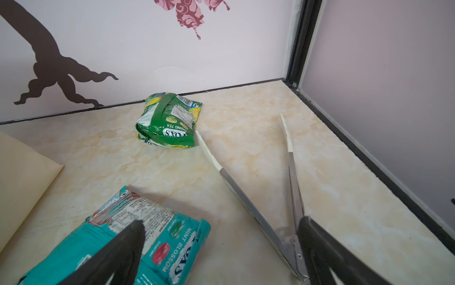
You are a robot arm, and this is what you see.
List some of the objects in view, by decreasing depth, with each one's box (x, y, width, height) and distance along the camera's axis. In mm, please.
- green candy bag: [136, 93, 66, 55], 280 mm
- metal tongs: [196, 114, 113, 167], 171 mm
- teal candy bag: [16, 186, 195, 99], 164 mm

